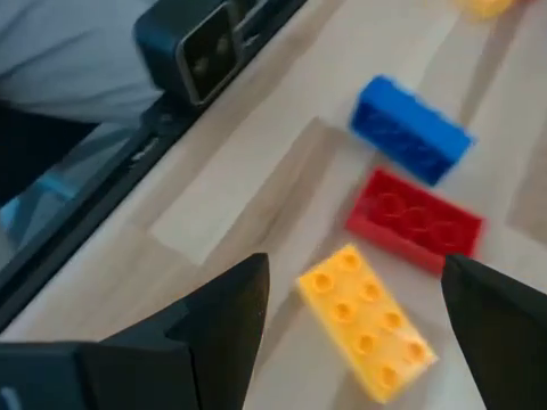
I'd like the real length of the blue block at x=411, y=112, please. 6.1 cm
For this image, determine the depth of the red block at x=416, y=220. 18.2 cm
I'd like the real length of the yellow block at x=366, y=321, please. 6.3 cm
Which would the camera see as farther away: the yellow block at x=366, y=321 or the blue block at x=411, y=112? The blue block
